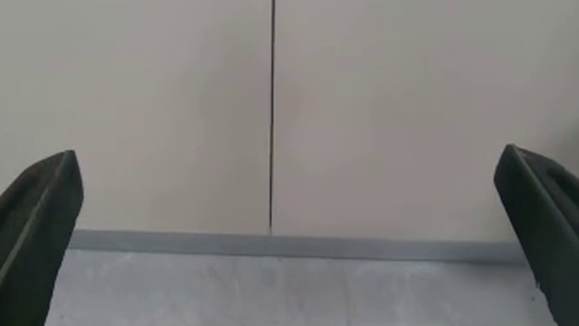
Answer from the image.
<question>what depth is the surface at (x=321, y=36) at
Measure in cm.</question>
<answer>That's 62.9 centimetres.</answer>
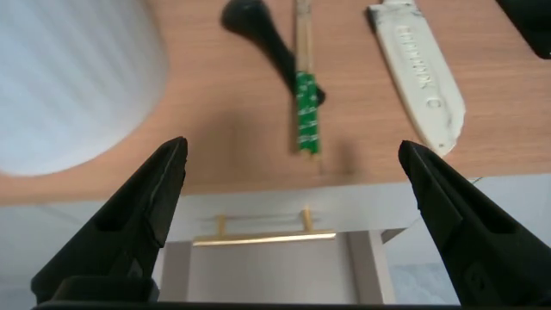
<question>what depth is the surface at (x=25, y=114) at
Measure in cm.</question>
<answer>That's 16.6 centimetres.</answer>
